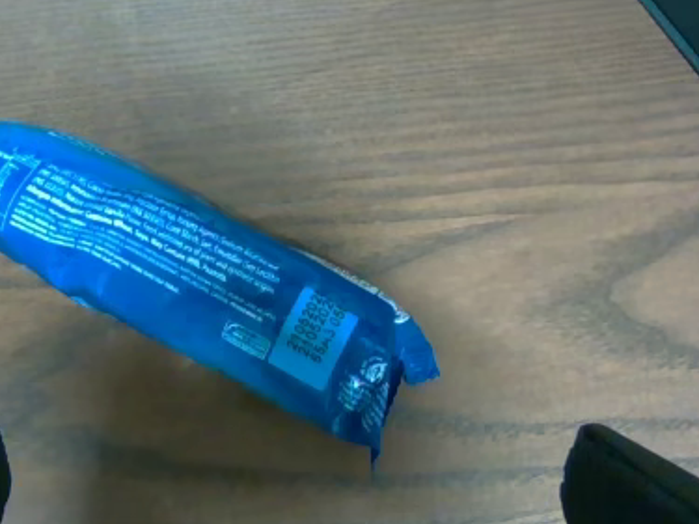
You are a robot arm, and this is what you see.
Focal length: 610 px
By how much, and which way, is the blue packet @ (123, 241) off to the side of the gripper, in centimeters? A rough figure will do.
4 cm left.
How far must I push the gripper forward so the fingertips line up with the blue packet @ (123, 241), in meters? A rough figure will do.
0.09 m.
